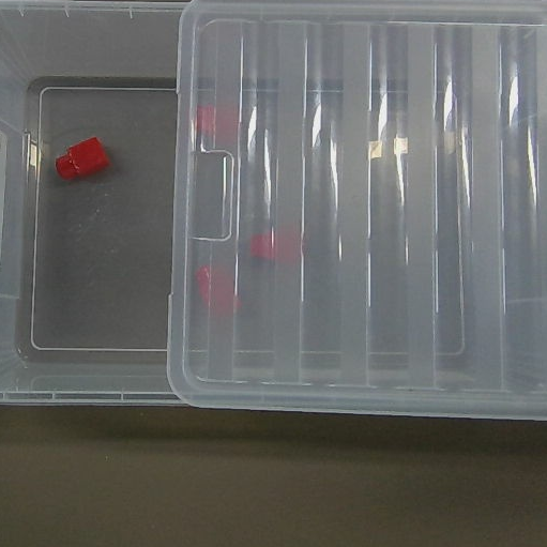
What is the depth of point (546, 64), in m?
0.698
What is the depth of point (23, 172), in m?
0.863
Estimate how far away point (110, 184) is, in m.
0.862
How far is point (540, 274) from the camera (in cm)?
66.9
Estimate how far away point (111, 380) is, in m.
0.838
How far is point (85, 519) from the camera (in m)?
0.815
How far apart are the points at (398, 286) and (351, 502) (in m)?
0.296
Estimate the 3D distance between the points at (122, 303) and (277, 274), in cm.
23.6
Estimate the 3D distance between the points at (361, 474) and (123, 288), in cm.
33.9
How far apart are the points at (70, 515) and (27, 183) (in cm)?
37.8
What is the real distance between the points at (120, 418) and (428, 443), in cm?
35.0
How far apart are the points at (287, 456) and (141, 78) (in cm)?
47.0
